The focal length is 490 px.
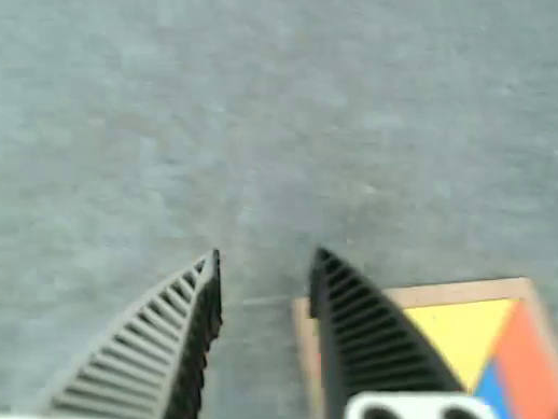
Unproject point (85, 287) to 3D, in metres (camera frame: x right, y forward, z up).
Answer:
(-0.081, 0.206, -0.033)

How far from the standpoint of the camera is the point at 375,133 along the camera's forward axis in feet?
0.838

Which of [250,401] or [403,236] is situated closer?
[250,401]

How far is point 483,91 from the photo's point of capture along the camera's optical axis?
28.0 cm

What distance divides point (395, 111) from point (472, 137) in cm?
4.4

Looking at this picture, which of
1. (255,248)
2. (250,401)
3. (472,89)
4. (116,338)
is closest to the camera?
(116,338)

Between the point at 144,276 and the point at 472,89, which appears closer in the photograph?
the point at 144,276

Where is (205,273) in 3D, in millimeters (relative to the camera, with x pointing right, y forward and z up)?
(-17, 113, -15)

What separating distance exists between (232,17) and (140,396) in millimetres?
233

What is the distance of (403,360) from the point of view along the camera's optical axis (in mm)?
90

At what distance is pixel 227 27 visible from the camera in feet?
0.873

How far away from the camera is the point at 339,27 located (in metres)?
0.279

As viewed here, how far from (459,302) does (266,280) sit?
88 millimetres

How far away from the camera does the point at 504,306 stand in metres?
0.229

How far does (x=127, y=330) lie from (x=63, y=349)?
11.7cm

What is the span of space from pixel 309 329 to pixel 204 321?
4.34 inches

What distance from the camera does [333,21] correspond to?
0.280m

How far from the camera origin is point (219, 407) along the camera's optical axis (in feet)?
0.637

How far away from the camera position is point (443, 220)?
9.59 inches

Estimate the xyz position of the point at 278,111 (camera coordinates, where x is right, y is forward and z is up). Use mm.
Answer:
(0, 250, 50)

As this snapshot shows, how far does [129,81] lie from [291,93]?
0.274 feet

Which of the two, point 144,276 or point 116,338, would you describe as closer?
point 116,338

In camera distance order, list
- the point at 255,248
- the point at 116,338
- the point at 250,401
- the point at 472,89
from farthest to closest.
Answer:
the point at 472,89
the point at 255,248
the point at 250,401
the point at 116,338
